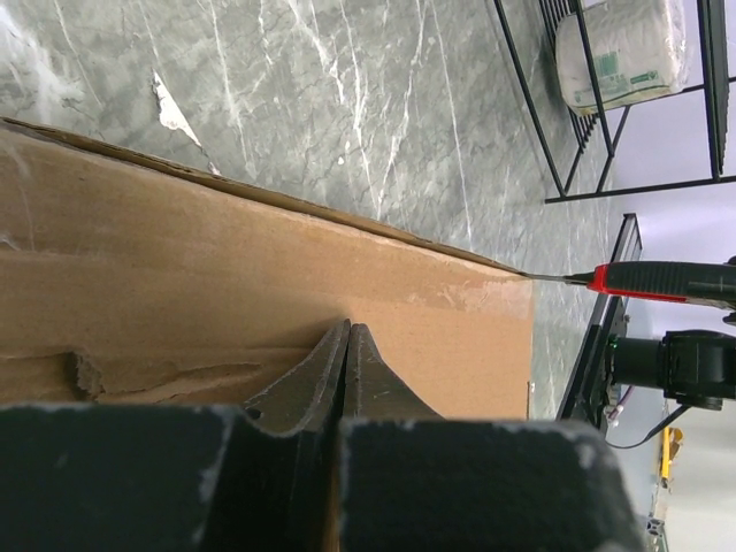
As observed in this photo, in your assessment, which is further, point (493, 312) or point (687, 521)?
point (687, 521)

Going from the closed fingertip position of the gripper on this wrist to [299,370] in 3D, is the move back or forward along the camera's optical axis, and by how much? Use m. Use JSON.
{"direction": "back", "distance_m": 0.049}

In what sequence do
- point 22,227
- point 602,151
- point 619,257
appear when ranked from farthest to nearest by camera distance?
point 619,257 > point 602,151 > point 22,227

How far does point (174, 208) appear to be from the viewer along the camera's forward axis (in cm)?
13.7

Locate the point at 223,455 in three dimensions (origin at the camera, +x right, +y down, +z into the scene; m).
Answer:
(-0.011, 0.013, 0.033)

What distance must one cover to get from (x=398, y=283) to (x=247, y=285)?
2.61 inches

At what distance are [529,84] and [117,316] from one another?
1.400ft

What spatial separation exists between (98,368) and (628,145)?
0.779 metres

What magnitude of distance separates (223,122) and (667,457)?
110.8 centimetres

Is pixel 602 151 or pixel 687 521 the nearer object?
pixel 602 151

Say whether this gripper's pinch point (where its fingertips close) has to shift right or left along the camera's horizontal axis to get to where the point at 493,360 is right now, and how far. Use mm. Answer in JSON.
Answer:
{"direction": "right", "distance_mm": 73}

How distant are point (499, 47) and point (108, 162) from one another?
0.356 meters

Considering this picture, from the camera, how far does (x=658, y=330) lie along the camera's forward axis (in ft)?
2.862

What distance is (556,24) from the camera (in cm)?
44.8

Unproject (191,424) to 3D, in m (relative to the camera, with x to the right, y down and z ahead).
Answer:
(-0.013, 0.011, 0.033)

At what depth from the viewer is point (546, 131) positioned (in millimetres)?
459

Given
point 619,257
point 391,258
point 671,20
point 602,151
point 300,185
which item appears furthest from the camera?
point 619,257

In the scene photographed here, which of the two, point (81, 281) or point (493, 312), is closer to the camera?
point (81, 281)

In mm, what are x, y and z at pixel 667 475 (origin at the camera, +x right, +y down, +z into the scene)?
(650, 425, 961)

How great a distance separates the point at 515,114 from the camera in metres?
0.405

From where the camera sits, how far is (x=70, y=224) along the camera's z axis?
4.79 inches

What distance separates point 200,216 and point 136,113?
0.054m

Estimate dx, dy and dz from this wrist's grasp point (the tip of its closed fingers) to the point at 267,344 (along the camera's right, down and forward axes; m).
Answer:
(-0.028, 0.005, 0.006)

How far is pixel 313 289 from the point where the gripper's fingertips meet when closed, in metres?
0.025

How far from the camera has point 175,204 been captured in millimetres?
137

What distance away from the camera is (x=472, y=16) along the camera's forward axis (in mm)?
346

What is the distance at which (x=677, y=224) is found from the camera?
2.420 ft
